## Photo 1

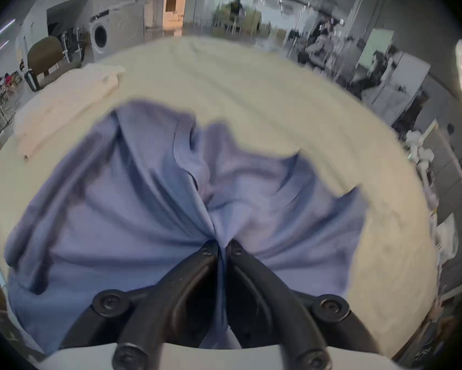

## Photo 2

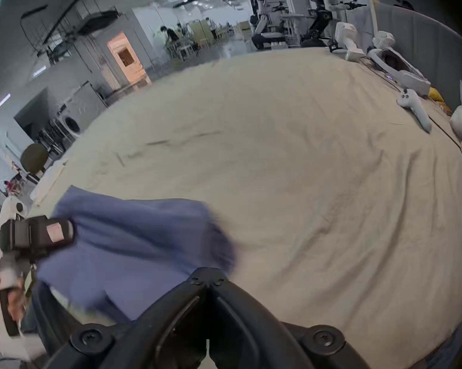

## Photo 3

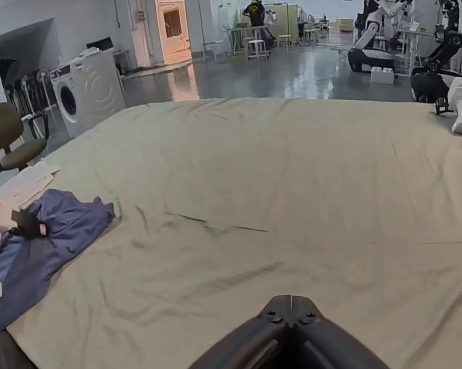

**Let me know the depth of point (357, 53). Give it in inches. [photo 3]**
126.4

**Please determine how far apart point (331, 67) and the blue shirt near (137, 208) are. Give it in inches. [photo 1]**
183.4

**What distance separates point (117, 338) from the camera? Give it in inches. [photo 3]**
12.4

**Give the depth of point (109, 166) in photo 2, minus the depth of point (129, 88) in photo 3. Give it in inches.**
-188.0

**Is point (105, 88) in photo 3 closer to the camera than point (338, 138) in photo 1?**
no

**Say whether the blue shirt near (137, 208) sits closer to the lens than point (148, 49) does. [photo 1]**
yes

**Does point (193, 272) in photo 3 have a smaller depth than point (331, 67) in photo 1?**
yes

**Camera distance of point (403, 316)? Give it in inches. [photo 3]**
9.9

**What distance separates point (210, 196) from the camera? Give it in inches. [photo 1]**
6.0

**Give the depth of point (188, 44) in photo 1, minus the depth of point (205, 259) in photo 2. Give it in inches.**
10.2

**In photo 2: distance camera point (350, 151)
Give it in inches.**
8.0

